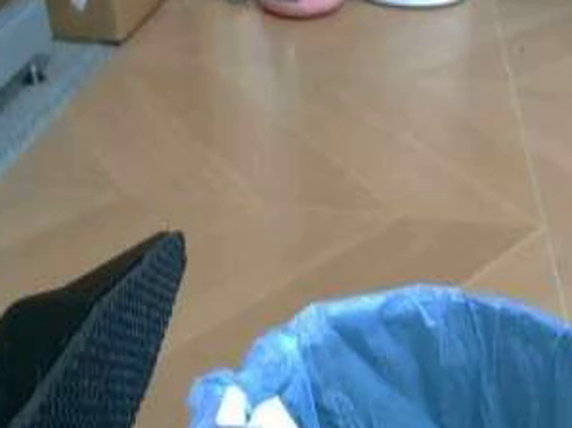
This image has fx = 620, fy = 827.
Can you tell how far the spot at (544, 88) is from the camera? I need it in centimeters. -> 117.2
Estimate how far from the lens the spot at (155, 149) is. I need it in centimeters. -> 105.1
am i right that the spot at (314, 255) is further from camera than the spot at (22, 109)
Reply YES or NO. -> NO
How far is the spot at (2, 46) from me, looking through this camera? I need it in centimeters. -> 114.2
